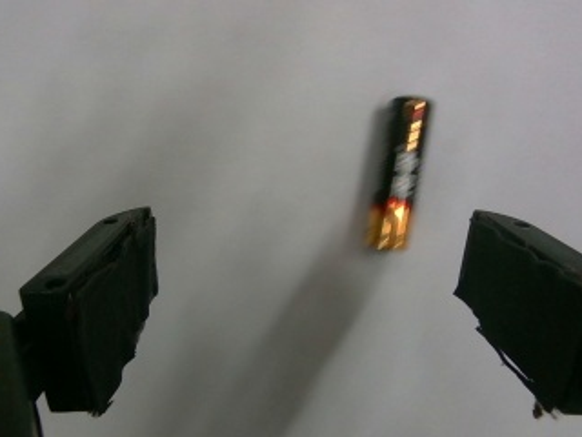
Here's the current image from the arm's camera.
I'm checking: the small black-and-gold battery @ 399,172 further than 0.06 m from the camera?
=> yes
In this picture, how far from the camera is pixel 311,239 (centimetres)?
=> Approximately 13.7 cm.
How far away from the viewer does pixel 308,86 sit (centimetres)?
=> 13.6 cm, roughly.
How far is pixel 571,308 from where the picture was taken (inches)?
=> 2.7 in, roughly.
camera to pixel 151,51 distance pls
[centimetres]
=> Approximately 13.2 cm.
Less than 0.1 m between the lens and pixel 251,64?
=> no
